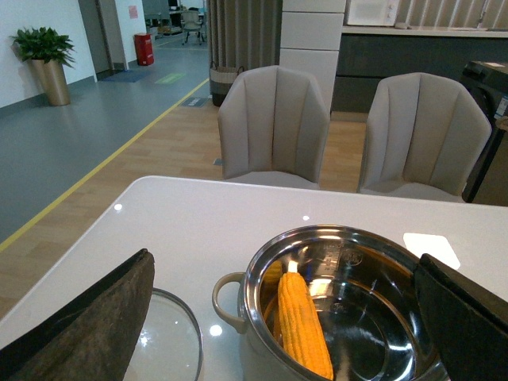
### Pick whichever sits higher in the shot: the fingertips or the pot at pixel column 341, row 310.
The fingertips

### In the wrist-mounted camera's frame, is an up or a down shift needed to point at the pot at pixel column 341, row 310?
Down

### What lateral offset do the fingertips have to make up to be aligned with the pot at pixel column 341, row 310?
4.6 inches right

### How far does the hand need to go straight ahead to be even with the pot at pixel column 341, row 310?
About 9.0 inches

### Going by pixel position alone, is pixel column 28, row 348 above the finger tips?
No

